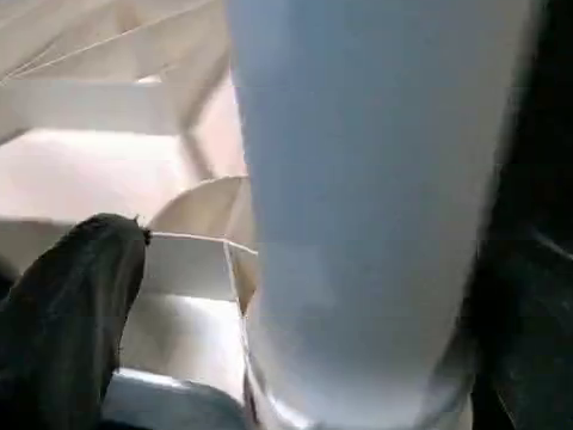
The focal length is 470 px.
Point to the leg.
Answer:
[363, 177]

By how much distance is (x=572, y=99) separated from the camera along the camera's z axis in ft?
0.962

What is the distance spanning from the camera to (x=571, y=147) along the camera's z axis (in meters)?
0.255

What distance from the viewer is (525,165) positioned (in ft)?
0.801

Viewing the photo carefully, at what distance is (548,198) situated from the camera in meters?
0.224

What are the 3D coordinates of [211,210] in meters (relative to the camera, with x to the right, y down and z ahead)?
(-0.030, -0.002, 0.187)

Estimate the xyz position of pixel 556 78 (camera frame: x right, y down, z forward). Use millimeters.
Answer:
(176, -90, 316)

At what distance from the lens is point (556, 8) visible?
407 mm

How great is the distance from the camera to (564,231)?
20.3cm

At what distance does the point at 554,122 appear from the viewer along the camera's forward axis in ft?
0.900

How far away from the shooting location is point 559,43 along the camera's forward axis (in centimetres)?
35.6
